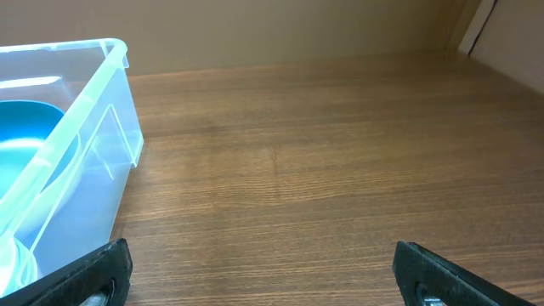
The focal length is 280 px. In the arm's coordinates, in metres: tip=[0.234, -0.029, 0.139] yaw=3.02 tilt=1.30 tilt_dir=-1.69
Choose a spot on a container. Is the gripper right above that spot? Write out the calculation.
Container: pixel (65, 76)
Where the gripper would land: below the image
Gap right in the image ≈ -0.262 m
Gap up in the image ≈ 0.276 m
Image right, in the arm's axes = (cos(yaw), sin(yaw)) = (cos(3.02), sin(3.02)) = (-0.993, 0.121)
Image up, in the arm's axes = (-sin(yaw), cos(yaw)) = (-0.121, -0.993)
Move = gap right × image right + gap up × image up = -0.262 × (-0.993, 0.121) + 0.276 × (-0.121, -0.993) = (0.227, -0.306) m
Goal = tip + move = (0.234, -0.029) + (0.227, -0.306) = (0.461, -0.335) m
Length of the move = √(0.227² + (-0.306)²) = 0.381 m
Lined up (within 0.02 m)? 0.381 ≥ 0.02, so no
